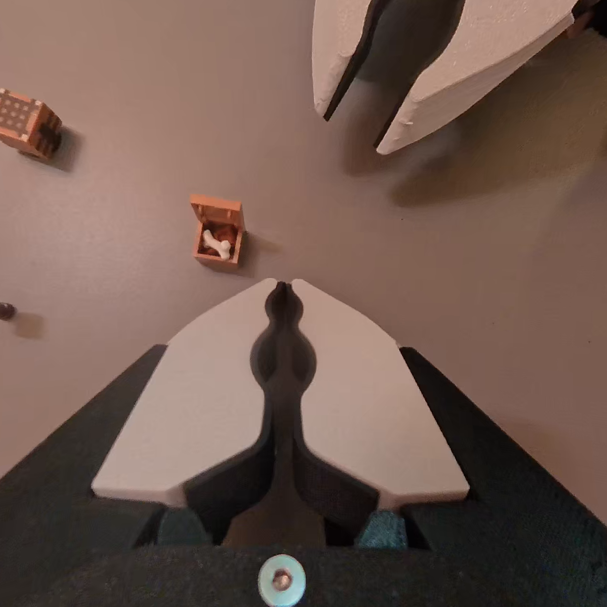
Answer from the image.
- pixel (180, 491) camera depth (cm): 6.2
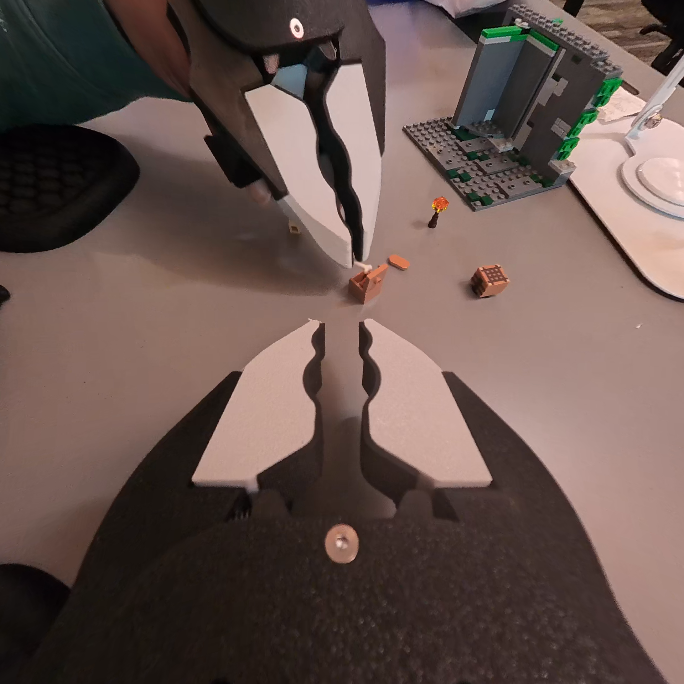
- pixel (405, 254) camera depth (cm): 21.8
